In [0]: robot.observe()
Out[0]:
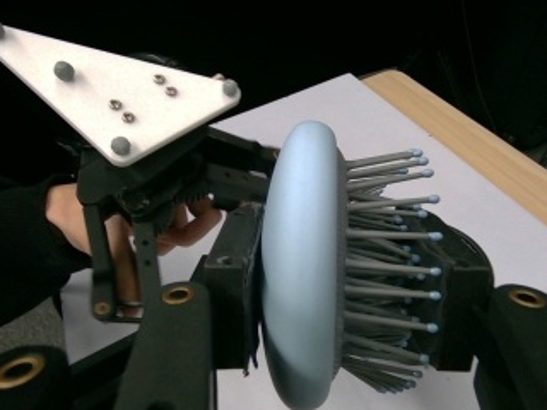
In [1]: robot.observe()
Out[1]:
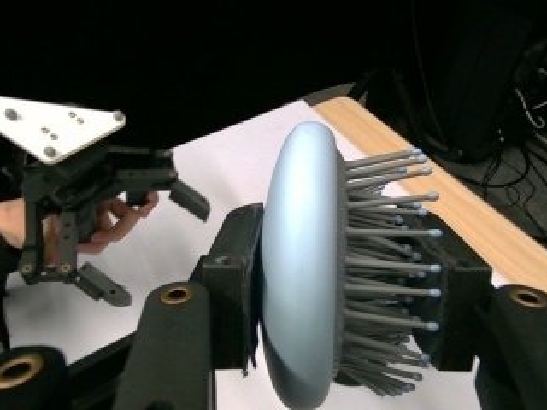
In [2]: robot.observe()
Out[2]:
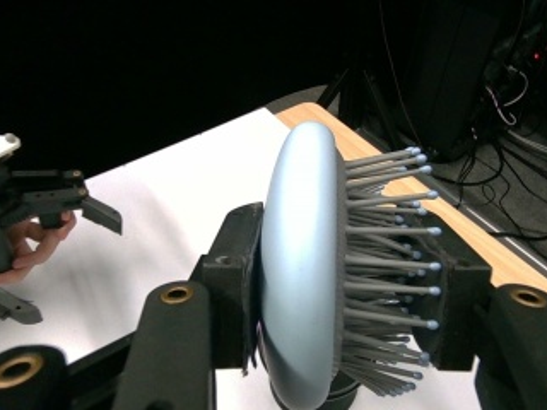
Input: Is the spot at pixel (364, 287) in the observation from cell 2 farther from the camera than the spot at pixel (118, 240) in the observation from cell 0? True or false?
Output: False.
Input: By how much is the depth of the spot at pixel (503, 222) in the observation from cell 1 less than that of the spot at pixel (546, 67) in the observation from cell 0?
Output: 65.7 cm.
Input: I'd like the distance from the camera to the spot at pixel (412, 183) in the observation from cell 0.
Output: 45.5 cm.
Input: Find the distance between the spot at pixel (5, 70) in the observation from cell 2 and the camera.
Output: 80.6 cm.
